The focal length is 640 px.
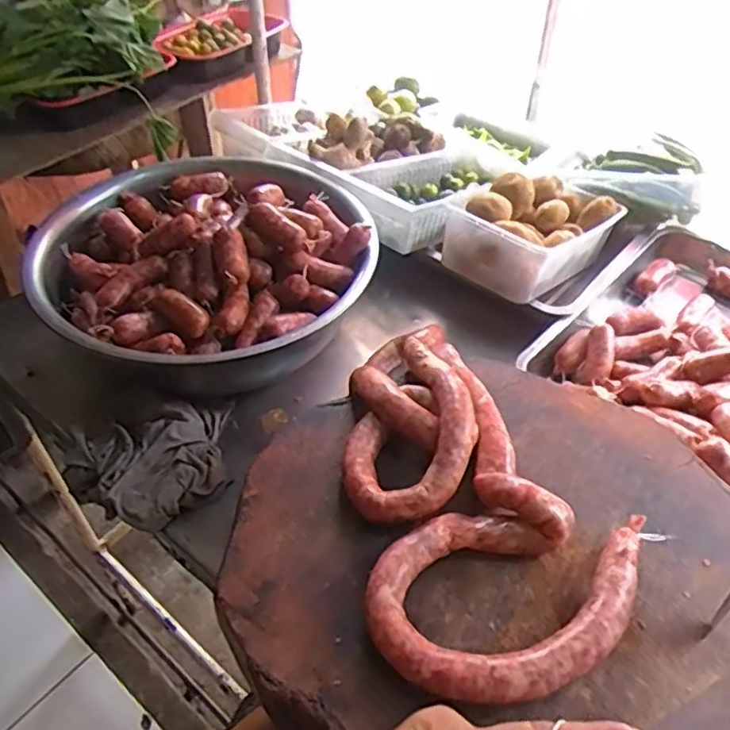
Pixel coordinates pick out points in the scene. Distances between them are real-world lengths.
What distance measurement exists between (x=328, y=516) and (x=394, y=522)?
0.178 feet

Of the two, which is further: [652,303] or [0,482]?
[0,482]

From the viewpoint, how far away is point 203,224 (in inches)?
26.59

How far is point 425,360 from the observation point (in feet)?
1.884

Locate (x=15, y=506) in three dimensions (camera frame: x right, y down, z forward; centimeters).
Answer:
(-79.2, 32.1, 144.4)

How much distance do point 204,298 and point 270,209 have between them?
0.117 metres

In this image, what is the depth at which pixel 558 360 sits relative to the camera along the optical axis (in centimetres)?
72.4

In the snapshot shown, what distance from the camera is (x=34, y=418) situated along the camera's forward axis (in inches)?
28.34

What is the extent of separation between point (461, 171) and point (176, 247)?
49.0cm

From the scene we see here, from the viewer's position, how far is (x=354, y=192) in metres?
0.825

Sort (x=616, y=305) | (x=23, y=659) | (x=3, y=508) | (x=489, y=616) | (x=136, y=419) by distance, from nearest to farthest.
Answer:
(x=489, y=616)
(x=136, y=419)
(x=616, y=305)
(x=23, y=659)
(x=3, y=508)

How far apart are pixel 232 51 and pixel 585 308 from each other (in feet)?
2.094

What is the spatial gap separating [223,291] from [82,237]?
0.774 feet

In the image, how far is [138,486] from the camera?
60.4 cm

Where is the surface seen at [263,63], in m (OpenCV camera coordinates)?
(-0.152, -0.448, 0.950)

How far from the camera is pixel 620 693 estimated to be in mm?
407

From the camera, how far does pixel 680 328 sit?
76.0 centimetres

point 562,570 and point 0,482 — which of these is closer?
point 562,570

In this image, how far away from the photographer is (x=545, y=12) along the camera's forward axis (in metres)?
2.084

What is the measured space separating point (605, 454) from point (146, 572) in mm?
1108

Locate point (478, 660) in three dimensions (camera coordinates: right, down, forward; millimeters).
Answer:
(71, 185, 400)

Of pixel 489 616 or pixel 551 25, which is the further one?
pixel 551 25

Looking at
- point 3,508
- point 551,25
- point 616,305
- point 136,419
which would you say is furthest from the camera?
point 551,25
